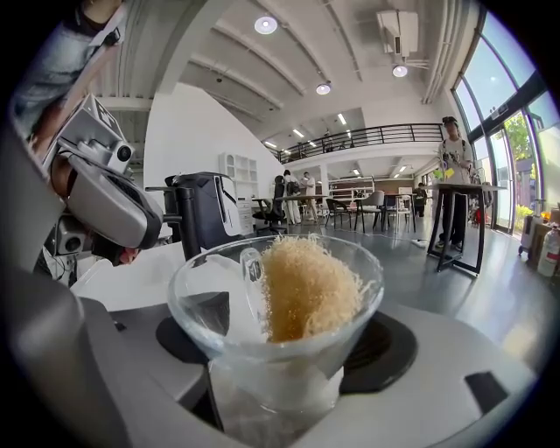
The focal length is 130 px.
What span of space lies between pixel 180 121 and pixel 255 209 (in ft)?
8.12

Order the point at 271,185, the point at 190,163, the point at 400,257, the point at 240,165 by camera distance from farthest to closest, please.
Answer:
the point at 271,185 → the point at 240,165 → the point at 190,163 → the point at 400,257

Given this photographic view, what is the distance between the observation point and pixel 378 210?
2181 mm

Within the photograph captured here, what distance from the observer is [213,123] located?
7.858 ft

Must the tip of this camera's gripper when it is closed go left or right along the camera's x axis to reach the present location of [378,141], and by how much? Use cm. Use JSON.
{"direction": "right", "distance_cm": 391.2}

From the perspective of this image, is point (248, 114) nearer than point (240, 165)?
No

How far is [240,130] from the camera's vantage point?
3035 millimetres

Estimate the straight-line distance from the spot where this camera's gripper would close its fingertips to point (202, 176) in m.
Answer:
1.60

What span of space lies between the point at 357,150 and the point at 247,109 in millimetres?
5728

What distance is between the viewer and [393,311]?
1.804 feet

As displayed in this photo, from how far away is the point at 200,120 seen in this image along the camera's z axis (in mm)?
2134

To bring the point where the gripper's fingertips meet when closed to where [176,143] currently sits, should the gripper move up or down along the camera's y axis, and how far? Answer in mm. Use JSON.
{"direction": "up", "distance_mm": 1583}

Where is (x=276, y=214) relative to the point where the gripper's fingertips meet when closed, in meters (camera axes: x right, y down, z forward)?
(-0.070, -0.279, 2.311)

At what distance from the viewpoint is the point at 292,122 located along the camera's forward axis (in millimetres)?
5671

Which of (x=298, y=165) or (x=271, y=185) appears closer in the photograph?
(x=271, y=185)

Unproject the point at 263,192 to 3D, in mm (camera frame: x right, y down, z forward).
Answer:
(-507, -1001, 3787)

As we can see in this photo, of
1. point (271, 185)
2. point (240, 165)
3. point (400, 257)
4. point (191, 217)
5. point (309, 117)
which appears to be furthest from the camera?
point (309, 117)

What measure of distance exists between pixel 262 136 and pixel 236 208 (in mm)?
7128

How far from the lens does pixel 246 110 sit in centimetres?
537.8

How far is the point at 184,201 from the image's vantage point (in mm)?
244

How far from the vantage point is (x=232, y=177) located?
2.81m

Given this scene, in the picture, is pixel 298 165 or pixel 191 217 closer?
pixel 191 217

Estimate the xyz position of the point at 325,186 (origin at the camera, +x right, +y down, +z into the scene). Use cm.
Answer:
(195.9, -176.4, 549.3)

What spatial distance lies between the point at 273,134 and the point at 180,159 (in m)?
6.05

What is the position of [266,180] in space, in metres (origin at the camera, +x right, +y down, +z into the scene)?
(-0.446, -1.413, 3.886)

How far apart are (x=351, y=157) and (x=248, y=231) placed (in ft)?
16.17

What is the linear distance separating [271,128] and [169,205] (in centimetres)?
712.2
